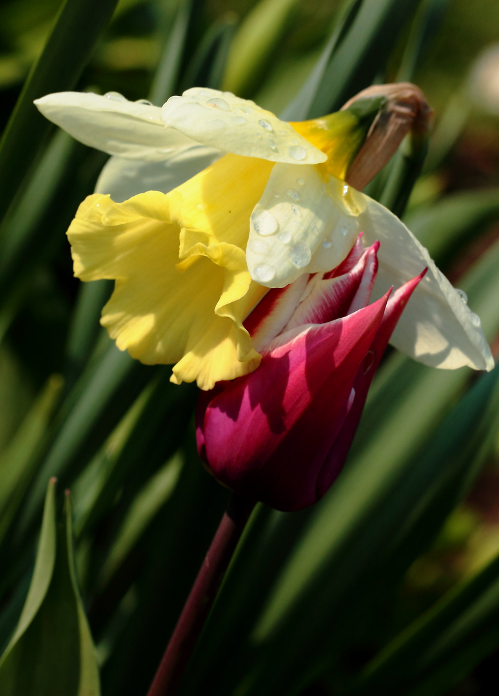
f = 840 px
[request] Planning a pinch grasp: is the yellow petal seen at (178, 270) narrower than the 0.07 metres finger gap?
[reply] yes
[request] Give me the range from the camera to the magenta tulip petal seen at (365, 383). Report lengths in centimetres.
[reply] 17.0 centimetres.
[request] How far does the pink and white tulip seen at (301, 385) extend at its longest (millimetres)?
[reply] I make the pink and white tulip seen at (301, 385) about 57 millimetres.
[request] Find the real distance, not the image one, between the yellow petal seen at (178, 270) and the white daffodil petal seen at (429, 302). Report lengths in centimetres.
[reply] Approximately 5.5 centimetres.
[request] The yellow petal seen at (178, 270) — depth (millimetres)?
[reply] Close to 181 millimetres.
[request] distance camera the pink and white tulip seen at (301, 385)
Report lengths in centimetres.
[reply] Looks like 16.3 centimetres.
